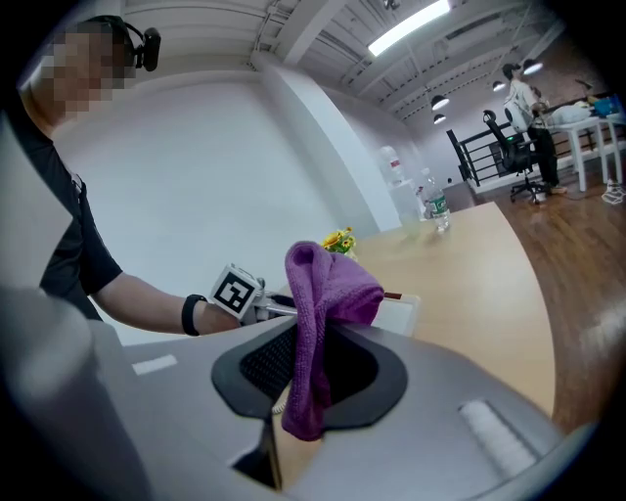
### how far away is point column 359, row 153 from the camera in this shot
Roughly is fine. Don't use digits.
One hundred twenty-six centimetres.

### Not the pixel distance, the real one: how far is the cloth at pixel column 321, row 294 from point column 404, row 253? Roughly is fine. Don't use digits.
Fifty centimetres.

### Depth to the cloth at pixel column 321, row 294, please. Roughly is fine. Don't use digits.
Ten centimetres.

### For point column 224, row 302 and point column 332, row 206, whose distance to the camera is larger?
Point column 332, row 206.

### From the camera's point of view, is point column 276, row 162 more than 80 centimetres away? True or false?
True.

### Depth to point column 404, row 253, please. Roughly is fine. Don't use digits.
Forty-eight centimetres.

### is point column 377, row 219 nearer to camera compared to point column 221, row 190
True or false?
False.

